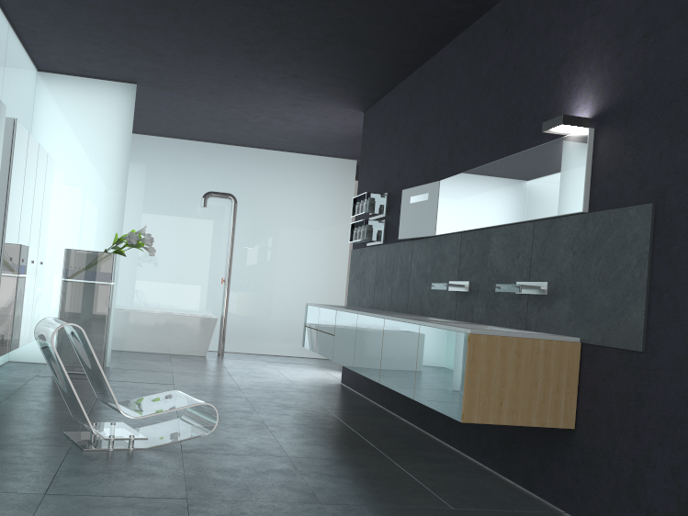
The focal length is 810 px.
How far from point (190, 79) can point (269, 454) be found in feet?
19.3

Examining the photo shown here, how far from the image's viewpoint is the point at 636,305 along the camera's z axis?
448cm

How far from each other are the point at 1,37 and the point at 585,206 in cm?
620

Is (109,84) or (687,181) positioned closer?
(687,181)

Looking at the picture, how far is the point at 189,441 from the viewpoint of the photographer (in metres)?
6.22

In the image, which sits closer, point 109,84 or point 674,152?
point 674,152

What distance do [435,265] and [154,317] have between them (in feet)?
22.6

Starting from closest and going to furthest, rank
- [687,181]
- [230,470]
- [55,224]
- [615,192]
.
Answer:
[687,181]
[615,192]
[230,470]
[55,224]

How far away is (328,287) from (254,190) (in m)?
2.26

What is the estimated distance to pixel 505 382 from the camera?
4.91m

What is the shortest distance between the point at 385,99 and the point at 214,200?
5.35 meters

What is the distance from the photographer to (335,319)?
850cm

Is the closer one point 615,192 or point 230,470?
point 615,192

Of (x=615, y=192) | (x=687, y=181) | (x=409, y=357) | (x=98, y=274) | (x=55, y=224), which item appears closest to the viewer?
(x=687, y=181)

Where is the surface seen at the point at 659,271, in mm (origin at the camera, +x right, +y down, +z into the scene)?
(1664, 70, 4332)

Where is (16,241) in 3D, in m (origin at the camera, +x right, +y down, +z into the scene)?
(-3.21, -0.16, 7.89)

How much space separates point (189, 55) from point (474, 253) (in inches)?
172

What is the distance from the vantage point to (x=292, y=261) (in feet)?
49.3

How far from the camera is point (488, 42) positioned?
7.06 m

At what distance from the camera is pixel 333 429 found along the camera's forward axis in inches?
291

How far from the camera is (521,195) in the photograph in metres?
6.02

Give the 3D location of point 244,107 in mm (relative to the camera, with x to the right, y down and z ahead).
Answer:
(-1431, -2164, 11724)

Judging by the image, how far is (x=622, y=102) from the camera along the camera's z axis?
4855mm
